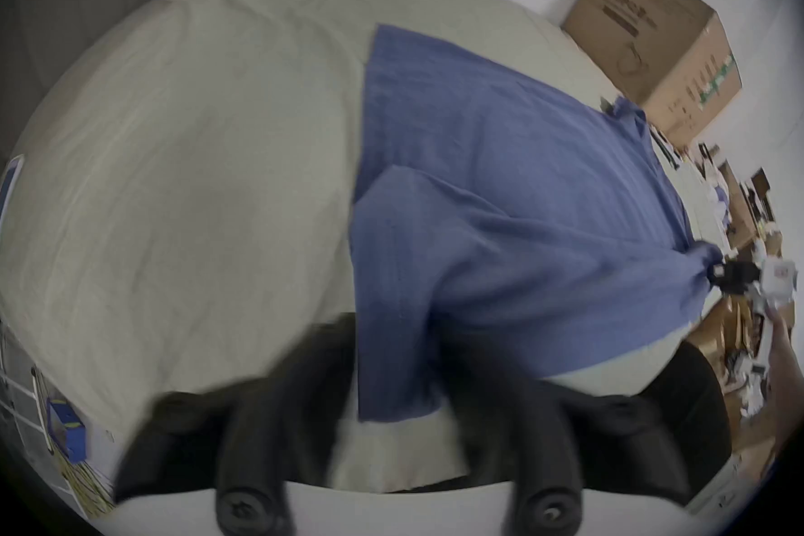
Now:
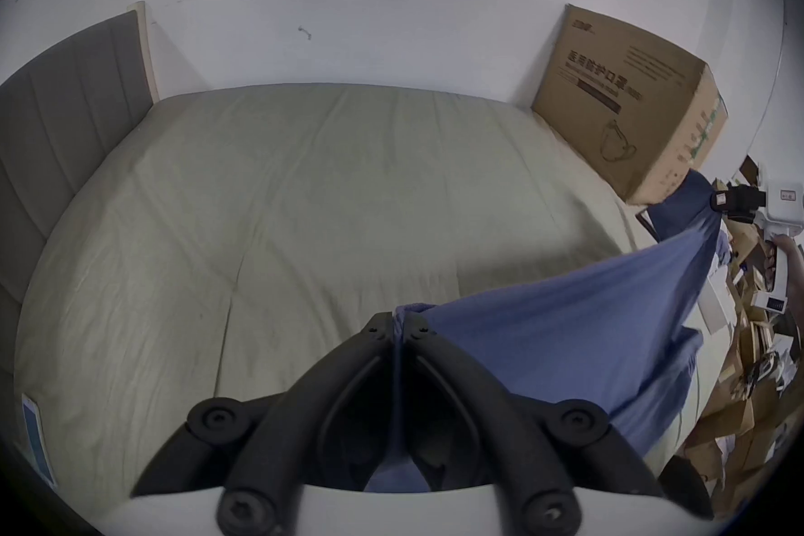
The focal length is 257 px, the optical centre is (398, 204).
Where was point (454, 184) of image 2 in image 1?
[485, 18]
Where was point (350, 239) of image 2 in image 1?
[401, 10]
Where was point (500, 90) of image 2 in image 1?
[535, 2]
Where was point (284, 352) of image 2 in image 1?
[340, 36]
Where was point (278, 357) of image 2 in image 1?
[334, 37]
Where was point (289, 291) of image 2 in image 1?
[350, 16]
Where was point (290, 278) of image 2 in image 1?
[352, 13]
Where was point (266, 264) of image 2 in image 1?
[332, 6]
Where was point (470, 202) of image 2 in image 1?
[497, 28]
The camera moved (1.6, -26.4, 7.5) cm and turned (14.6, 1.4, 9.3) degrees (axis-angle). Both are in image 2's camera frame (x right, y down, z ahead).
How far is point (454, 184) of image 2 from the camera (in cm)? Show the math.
Match in image 1: (485, 18)
Lens distortion: too large to triangulate
Estimated depth ≈ 45.8 cm
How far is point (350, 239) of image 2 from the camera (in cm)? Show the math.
Match in image 1: (401, 10)
Lens distortion: too large to triangulate
Estimated depth ≈ 33.5 cm
